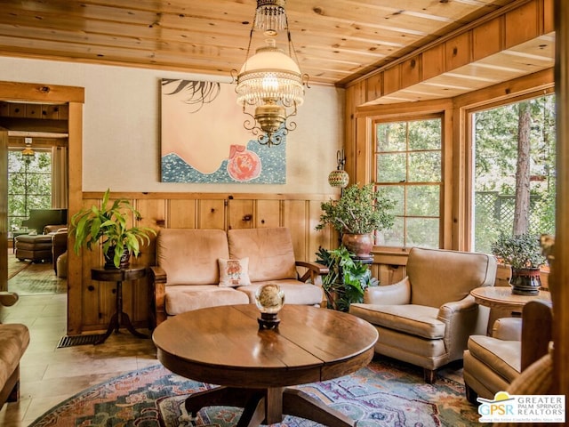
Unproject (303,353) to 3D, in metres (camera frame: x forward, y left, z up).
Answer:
(1.95, -0.08, -0.62)

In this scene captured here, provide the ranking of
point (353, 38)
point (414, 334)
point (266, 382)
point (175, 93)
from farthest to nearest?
point (175, 93)
point (353, 38)
point (414, 334)
point (266, 382)

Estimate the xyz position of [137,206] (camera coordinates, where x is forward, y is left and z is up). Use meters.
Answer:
(4.24, 1.41, 0.06)

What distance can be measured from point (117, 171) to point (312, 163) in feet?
6.57

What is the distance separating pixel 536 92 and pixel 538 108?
12 centimetres

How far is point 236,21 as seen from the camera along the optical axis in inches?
129

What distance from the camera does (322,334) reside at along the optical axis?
226cm

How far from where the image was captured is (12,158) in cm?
1060

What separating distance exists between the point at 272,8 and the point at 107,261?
8.24 ft

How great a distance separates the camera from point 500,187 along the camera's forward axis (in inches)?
150

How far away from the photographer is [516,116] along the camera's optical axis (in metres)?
3.62

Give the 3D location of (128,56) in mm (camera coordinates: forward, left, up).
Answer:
(4031, 1420, 1428)

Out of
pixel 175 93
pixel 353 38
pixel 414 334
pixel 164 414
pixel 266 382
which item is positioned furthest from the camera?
pixel 175 93

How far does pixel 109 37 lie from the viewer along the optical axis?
3.57 meters

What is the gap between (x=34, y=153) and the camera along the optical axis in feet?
34.0

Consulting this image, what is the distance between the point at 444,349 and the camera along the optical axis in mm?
2965

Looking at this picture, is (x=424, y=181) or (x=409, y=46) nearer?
(x=409, y=46)

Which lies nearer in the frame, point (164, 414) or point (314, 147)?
point (164, 414)

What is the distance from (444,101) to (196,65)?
2416mm

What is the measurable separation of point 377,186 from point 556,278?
4197mm

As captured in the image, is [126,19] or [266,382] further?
[126,19]

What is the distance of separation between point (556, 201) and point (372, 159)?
4263 millimetres

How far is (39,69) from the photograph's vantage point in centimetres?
398
